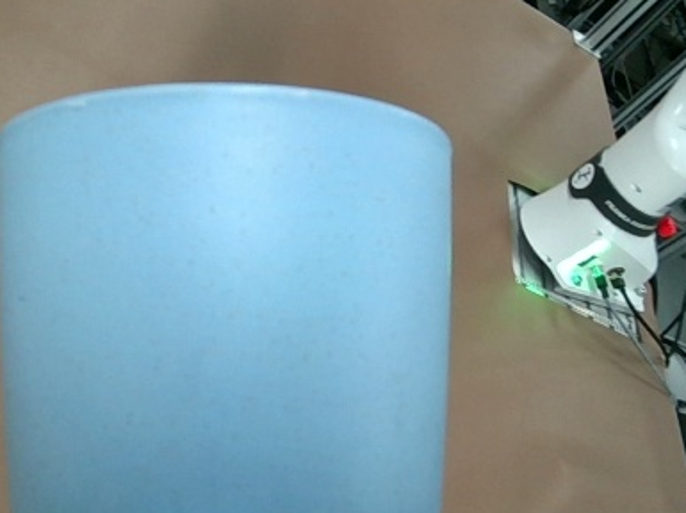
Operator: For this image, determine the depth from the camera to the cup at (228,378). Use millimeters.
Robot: 94
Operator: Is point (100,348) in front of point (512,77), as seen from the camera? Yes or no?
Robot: Yes
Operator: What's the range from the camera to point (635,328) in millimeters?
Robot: 1048
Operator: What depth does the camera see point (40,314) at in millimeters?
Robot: 98
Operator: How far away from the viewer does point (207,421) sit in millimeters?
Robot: 94
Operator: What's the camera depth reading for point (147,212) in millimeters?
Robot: 92
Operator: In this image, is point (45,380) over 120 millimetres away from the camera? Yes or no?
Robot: No
